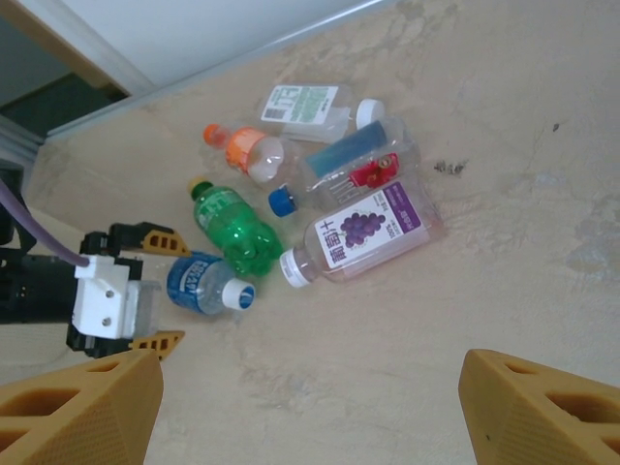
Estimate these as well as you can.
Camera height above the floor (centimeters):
36.0
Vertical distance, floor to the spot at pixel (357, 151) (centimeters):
5.4
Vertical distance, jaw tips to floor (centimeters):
27.0
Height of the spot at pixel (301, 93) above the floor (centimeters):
4.1
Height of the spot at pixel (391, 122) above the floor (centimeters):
4.2
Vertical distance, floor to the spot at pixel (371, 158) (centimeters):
4.8
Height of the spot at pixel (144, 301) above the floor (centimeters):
15.9
